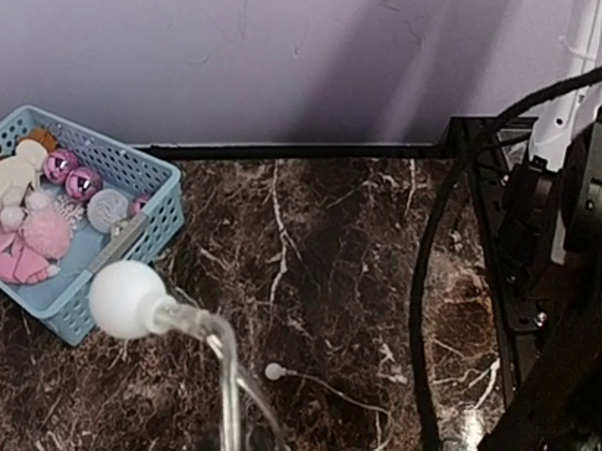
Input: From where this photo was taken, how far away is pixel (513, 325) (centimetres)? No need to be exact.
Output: about 46 centimetres
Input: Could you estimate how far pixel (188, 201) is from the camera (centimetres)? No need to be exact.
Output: about 59 centimetres
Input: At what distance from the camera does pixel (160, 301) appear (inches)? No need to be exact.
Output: about 4 inches
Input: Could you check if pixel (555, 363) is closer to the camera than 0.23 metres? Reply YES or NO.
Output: YES
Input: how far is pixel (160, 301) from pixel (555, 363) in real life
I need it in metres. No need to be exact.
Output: about 0.14 metres
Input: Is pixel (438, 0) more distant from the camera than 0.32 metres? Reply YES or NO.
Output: YES
